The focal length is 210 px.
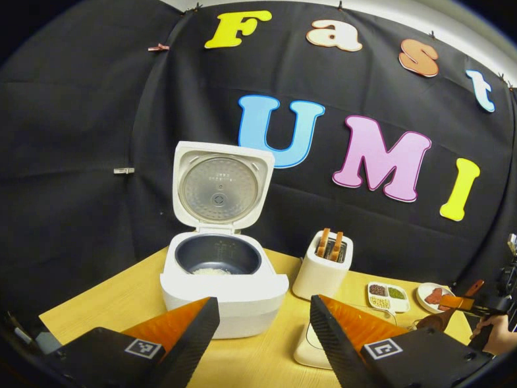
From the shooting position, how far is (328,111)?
0.684 metres

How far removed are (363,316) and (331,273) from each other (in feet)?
1.340

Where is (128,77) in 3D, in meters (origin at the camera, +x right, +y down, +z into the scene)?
(-0.573, -0.592, 0.654)

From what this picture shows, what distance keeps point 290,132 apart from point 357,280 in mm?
656

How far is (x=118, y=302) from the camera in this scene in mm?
368

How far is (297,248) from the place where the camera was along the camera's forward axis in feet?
2.617

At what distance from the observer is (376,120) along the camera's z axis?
63.4 centimetres

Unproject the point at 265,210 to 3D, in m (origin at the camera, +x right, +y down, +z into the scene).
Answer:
(0.028, 0.071, 0.803)

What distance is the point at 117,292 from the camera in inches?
15.75

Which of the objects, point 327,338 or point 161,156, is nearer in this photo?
point 327,338

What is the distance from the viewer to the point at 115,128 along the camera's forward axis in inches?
27.97

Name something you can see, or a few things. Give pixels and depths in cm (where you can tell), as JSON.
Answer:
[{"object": "white toaster", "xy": [324, 267], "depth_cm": 46.6}, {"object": "white plate", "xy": [430, 297]}, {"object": "rice cooker", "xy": [224, 291], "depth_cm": 28.2}, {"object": "tabletop", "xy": [248, 384]}, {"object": "dark inner pot", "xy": [218, 254], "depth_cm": 54.1}]

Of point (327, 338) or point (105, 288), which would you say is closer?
point (327, 338)

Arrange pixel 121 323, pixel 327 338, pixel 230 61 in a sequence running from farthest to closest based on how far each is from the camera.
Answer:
pixel 230 61, pixel 121 323, pixel 327 338

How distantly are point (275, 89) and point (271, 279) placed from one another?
0.730m

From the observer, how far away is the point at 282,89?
708 millimetres

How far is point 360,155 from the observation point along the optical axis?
2.232 ft

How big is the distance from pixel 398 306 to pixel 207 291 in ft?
1.960
